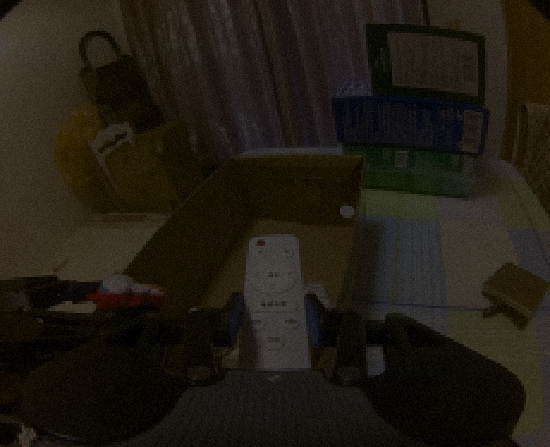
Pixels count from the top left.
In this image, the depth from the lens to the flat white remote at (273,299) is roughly 140 mm.
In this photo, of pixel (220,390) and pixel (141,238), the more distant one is pixel (141,238).
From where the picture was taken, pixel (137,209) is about 1236 mm away.
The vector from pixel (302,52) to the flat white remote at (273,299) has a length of 1405 mm.
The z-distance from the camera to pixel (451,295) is 274 mm.
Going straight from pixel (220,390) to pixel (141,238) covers 1139 mm.
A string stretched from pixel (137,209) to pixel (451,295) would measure 1383 mm.
